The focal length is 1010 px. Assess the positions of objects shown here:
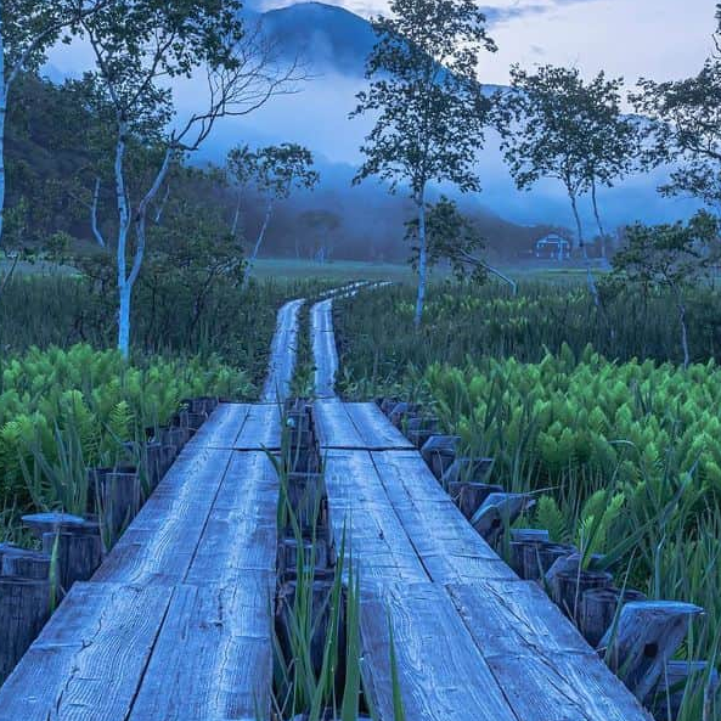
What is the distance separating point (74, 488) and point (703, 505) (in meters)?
3.63

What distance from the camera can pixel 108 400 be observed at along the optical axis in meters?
8.44

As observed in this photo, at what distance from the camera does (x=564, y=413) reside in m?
7.63

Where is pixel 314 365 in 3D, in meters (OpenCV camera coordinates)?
(-0.71, 0.07, 15.60)

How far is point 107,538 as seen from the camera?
14.9 ft

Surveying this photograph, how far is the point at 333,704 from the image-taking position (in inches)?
87.8

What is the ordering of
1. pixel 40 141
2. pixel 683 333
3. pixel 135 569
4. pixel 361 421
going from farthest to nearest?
1. pixel 40 141
2. pixel 683 333
3. pixel 361 421
4. pixel 135 569

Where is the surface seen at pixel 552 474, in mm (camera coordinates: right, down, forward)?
(1336, 794, 6991)

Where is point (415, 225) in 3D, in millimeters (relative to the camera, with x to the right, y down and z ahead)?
(1223, -2999, 22438)

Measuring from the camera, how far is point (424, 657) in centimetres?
298

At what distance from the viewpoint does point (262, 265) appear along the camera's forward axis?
74651mm

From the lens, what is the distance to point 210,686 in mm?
2728

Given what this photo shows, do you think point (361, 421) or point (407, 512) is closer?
point (407, 512)

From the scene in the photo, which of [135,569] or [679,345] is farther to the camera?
[679,345]

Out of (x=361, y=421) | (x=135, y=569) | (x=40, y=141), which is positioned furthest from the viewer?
(x=40, y=141)

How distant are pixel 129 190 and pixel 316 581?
72.5 ft

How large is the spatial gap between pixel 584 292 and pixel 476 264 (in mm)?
5228

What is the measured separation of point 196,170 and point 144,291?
9.01 ft

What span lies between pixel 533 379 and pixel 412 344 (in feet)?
20.3

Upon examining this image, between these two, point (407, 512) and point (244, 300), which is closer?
point (407, 512)

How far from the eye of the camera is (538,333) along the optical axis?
17.2m

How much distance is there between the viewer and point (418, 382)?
12298mm

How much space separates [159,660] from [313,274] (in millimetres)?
53671
